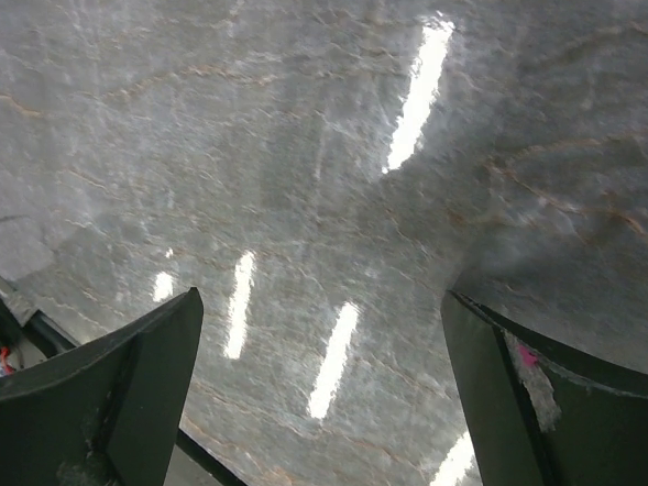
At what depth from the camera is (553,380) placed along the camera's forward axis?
7.8cm

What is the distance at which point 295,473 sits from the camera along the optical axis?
0.25 m

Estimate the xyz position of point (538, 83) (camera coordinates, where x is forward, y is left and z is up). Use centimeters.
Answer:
(11.4, -5.8, 4.3)

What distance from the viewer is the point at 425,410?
0.582 ft

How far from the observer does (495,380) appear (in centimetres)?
10.4

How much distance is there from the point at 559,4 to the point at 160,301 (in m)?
0.24

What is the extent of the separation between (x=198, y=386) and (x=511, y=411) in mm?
216

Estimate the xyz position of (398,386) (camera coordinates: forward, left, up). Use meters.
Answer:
(0.180, -0.031, -0.060)

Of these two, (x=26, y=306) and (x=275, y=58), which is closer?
(x=275, y=58)

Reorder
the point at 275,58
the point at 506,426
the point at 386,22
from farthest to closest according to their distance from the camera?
the point at 275,58 → the point at 386,22 → the point at 506,426

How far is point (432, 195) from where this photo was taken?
0.465ft

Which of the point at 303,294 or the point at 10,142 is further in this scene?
the point at 10,142

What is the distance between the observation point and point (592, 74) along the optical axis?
107mm

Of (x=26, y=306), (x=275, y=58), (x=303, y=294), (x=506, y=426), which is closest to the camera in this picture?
(x=506, y=426)

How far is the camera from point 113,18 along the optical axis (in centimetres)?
18.9

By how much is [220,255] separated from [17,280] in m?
0.26

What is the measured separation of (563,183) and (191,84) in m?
0.14

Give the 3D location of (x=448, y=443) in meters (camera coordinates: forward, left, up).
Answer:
(0.178, -0.052, -0.084)

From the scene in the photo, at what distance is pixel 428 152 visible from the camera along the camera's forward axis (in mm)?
137

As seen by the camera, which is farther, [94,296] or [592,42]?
[94,296]

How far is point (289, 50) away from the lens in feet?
0.49

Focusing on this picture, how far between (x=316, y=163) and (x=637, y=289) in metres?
0.11

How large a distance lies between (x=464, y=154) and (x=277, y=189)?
7.7 centimetres
